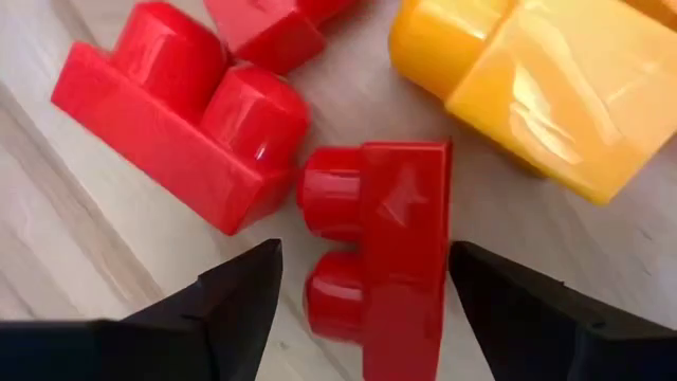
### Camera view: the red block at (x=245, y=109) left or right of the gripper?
Going by the photo, left.

